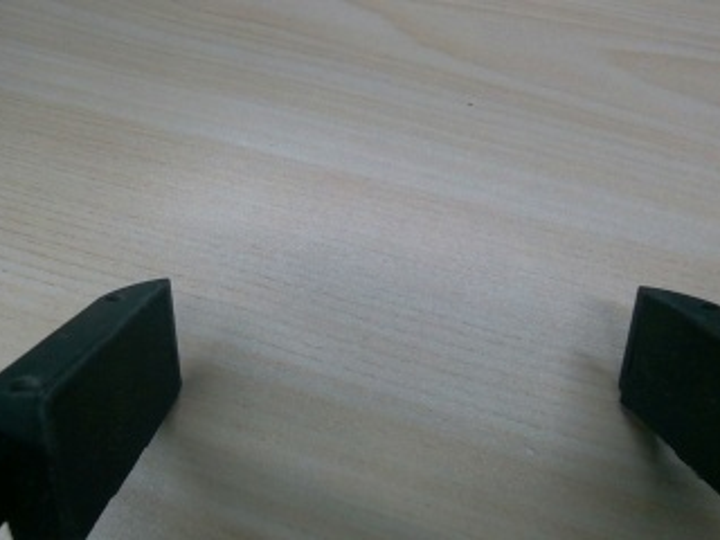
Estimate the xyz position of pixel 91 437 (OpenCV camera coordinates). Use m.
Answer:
(-0.038, 0.024, 0.068)

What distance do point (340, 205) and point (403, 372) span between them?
6.1 centimetres

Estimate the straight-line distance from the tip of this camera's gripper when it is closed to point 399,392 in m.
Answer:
0.04

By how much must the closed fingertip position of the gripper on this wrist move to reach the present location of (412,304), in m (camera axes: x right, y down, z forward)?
(0.009, 0.004, 0.038)

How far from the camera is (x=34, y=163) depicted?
17.3 centimetres

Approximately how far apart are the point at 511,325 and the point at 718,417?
0.228 ft

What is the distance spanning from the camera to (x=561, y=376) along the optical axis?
0.14 m

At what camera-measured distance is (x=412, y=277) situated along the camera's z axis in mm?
155

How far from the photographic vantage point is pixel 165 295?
0.298 feet

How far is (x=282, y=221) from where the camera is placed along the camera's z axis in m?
0.16

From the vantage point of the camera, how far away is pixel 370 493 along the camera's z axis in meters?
0.12

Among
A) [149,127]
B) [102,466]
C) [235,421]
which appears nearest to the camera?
[102,466]

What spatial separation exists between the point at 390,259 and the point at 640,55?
15.3 cm

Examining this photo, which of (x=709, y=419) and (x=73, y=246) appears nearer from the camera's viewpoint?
(x=709, y=419)

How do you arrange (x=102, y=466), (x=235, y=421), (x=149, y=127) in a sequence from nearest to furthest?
1. (x=102, y=466)
2. (x=235, y=421)
3. (x=149, y=127)

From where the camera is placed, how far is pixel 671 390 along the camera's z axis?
0.09 meters

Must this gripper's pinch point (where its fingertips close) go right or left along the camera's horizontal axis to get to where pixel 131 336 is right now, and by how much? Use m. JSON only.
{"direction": "left", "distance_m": 0.044}

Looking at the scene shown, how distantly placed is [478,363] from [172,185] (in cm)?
11.8

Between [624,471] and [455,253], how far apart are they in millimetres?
76

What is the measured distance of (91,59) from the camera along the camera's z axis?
7.87 inches

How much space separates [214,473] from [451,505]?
0.06m

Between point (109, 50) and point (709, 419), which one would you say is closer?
point (709, 419)

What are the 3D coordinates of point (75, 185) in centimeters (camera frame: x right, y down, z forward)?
(-9.9, -3.0, 16.9)

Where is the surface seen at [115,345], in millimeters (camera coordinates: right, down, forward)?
(-37, 11, 73)

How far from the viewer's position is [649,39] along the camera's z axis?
0.22 meters

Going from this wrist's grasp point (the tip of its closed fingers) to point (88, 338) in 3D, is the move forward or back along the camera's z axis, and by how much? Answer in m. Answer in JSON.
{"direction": "back", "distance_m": 0.042}
